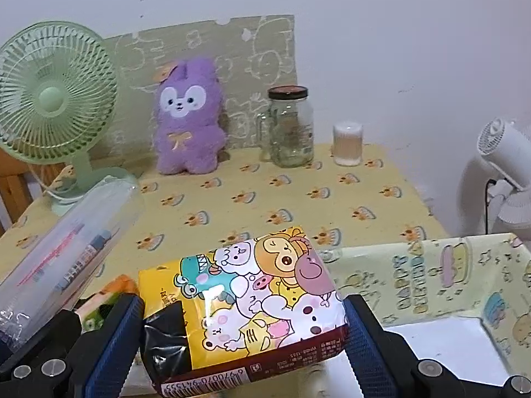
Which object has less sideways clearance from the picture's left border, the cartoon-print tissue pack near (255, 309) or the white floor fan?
the cartoon-print tissue pack

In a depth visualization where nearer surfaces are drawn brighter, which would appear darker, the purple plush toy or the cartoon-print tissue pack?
the purple plush toy

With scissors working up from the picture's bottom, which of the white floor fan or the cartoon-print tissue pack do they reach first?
the cartoon-print tissue pack

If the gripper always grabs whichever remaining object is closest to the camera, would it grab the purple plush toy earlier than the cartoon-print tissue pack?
no

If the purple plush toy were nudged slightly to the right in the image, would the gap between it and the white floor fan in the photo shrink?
yes

